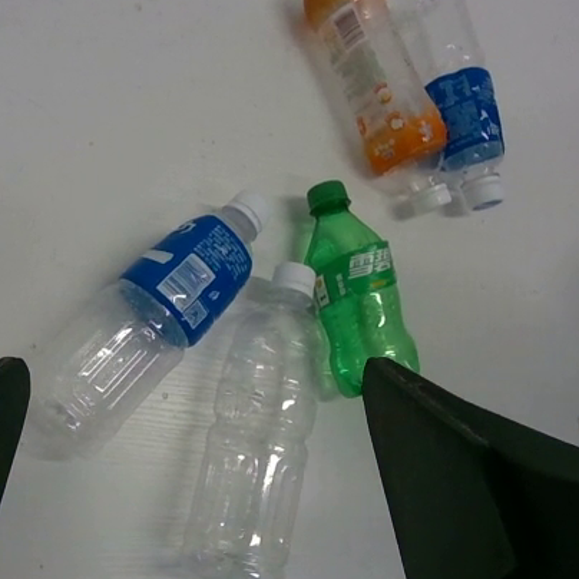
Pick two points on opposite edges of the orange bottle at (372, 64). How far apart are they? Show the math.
Physical span: about 5.3 cm
Endpoints: (341, 78), (404, 51)
Span in pixels = sqrt((404 - 341)^2 + (78 - 51)^2) = 69 px
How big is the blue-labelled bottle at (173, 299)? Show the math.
Physical span: about 21.9 cm
Endpoints: (25, 442), (269, 208)
Span in pixels = sqrt((269 - 25)^2 + (442 - 208)^2) = 338 px
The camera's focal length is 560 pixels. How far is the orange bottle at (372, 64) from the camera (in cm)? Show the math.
Distance = focal length * physical span / span in pixels = 560 * 5.3 / 69 = 43.0 cm
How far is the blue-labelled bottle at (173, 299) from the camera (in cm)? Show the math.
Distance = focal length * physical span / span in pixels = 560 * 21.9 / 338 = 36.3 cm
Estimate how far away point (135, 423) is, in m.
0.358
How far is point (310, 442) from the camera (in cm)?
39.5
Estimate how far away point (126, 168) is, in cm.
40.0
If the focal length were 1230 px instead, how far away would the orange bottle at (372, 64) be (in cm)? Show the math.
Distance = focal length * physical span / span in pixels = 1230 * 5.3 / 69 = 94.5 cm
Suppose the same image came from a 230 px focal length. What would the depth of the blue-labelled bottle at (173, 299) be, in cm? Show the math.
Distance = focal length * physical span / span in pixels = 230 * 21.9 / 338 = 14.9 cm
